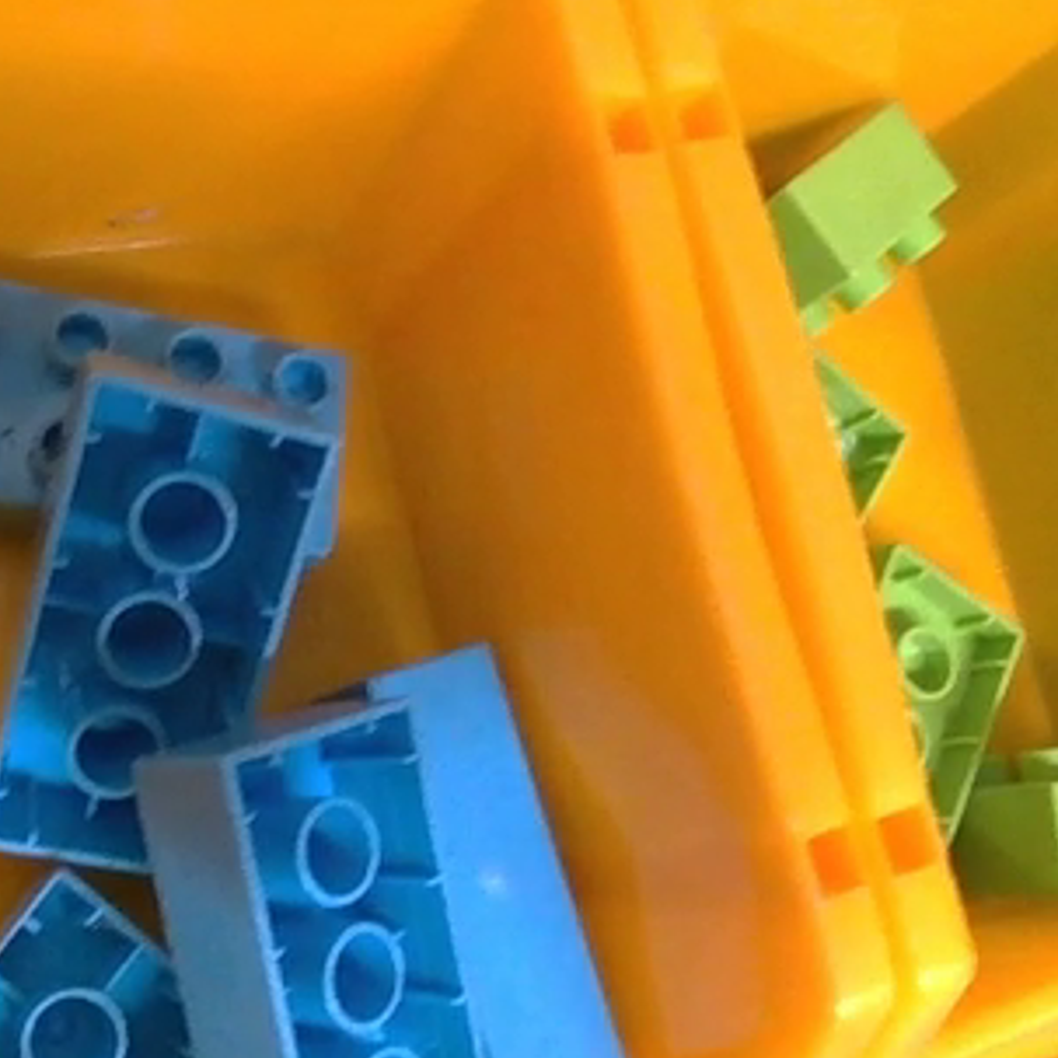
Prompt: With image rows numbered from the top starting at zero, is the row number of the blue brick at pixel x=186, y=490 smaller than that of the blue lego at pixel x=54, y=1056?
Response: yes

Prompt: Sweeping a ruler's edge bottom-to-top across the picture, which object does it meet first, the blue brick at pixel x=186, y=490 or the blue lego at pixel x=54, y=1056?
Response: the blue lego

